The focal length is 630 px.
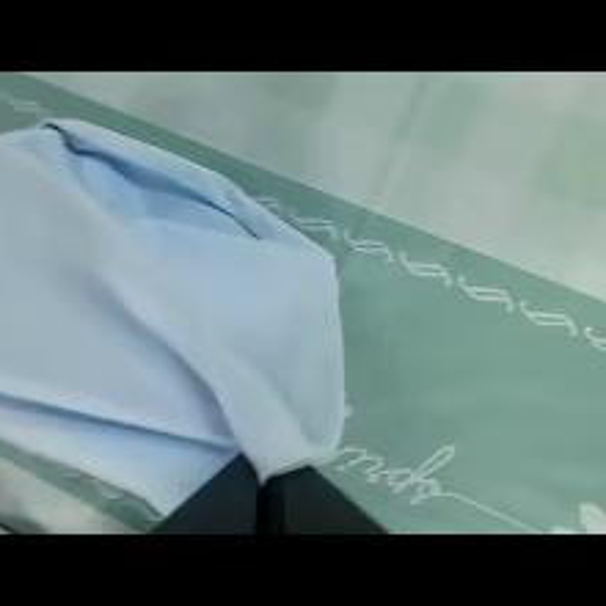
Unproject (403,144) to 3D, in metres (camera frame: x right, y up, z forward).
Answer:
(0.054, 0.086, 0.355)

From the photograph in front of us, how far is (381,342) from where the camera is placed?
0.37 metres

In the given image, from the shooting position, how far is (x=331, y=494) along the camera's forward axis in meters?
0.15

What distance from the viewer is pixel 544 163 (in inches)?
13.33

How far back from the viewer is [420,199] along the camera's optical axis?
1.167 ft

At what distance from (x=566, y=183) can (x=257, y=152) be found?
16.7cm

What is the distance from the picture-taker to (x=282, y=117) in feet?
1.22

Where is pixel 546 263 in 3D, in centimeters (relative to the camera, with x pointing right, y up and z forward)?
(12.7, 2.1, 34.3)

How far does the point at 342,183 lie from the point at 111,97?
0.16 metres

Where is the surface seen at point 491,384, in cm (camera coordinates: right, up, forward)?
(10.5, -4.5, 35.7)

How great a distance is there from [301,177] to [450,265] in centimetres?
9.8

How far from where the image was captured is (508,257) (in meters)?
0.35

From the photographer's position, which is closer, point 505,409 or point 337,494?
point 337,494

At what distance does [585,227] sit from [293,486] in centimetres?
24.6

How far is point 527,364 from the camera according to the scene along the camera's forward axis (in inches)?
13.82

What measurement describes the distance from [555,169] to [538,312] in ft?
0.24

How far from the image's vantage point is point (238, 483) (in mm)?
156

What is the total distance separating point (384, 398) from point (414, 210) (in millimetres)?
109

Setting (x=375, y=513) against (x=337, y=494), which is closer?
(x=337, y=494)

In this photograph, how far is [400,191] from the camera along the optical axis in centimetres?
35.8

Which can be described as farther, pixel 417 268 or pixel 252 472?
pixel 417 268
